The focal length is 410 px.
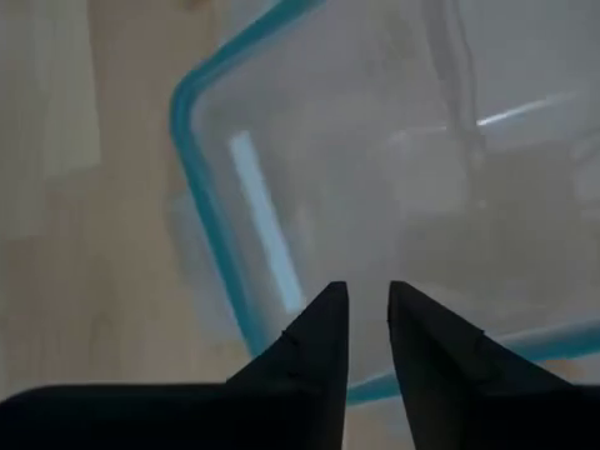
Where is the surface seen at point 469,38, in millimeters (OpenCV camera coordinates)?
(82, -91, 191)

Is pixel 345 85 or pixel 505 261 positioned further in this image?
pixel 345 85

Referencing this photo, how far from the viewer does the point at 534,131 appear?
0.594 feet

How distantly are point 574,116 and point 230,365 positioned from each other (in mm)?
211

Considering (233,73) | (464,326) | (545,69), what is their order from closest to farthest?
(464,326) → (545,69) → (233,73)

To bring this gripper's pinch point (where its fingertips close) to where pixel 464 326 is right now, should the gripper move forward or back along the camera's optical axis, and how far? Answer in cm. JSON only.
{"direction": "back", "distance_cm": 3.4}

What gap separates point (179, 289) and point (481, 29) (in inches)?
8.18

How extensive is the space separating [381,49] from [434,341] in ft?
0.576

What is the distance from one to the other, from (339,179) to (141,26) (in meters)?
0.154

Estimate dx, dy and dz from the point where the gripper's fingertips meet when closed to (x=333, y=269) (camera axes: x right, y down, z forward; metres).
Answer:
(-0.001, 0.003, 0.099)

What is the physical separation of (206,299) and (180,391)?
19.8cm

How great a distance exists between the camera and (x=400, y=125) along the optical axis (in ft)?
0.655

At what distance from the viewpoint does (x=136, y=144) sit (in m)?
0.245

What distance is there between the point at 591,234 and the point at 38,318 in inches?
12.24

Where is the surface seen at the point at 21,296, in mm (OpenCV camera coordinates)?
(-174, 45, 265)

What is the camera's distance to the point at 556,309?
0.575 feet

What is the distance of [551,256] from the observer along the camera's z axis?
0.177 metres

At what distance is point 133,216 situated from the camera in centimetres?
24.4

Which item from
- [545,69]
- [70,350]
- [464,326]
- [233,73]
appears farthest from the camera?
[70,350]

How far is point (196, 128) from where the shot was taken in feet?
0.767

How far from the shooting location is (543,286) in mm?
177

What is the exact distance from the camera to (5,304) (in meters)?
0.269

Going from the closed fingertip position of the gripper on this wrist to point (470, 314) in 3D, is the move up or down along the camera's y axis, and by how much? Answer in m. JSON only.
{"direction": "down", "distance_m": 0.023}

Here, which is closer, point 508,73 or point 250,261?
point 508,73

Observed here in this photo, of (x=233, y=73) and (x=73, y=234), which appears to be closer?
(x=233, y=73)

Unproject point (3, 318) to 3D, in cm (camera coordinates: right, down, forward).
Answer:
(-18.8, 5.9, 26.9)

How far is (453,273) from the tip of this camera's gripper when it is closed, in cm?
9.9
